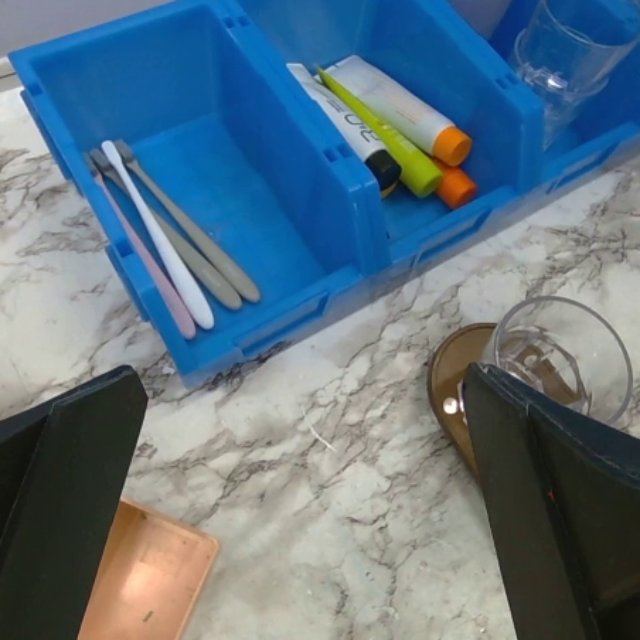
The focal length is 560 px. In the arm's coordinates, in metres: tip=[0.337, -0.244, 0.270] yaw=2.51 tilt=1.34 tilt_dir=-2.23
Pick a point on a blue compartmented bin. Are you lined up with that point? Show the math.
Blue compartmented bin: at (184, 80)
Where the gripper would land if it went straight down: (270, 502)
Offset right in the picture ~ -0.084 m
Offset up in the picture ~ 0.316 m
Picture right, in the arm's axes = (cos(yaw), sin(yaw)) = (cos(2.51), sin(2.51)) = (-0.807, 0.590)
Picture up, in the arm's axes = (-sin(yaw), cos(yaw)) = (-0.590, -0.807)
Move = offset right * picture right + offset up * picture up = -0.084 * (-0.807, 0.590) + 0.316 * (-0.590, -0.807) = (-0.119, -0.305) m
Goal = tip + move = (0.337, -0.244) + (-0.119, -0.305) = (0.218, -0.549) m
Distance to move = sqrt((-0.119)**2 + (-0.305)**2) = 0.327 m
Lined up (within 0.02 m)? 0.327 >= 0.02, so no
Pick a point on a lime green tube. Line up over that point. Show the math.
Lime green tube: at (424, 176)
Where the gripper would land if it went straight down: (270, 502)
Offset right in the picture ~ 0.113 m
Offset up in the picture ~ 0.247 m
Picture right, in the arm's axes = (cos(yaw), sin(yaw)) = (cos(2.51), sin(2.51)) = (-0.807, 0.590)
Picture up, in the arm's axes = (-sin(yaw), cos(yaw)) = (-0.590, -0.807)
Move = offset right * picture right + offset up * picture up = 0.113 * (-0.807, 0.590) + 0.247 * (-0.590, -0.807) = (-0.237, -0.133) m
Goal = tip + move = (0.337, -0.244) + (-0.237, -0.133) = (0.100, -0.377) m
Distance to move = sqrt((-0.237)**2 + (-0.133)**2) = 0.272 m
Lined up before the move (within 0.02 m)? 0.272 >= 0.02, so no
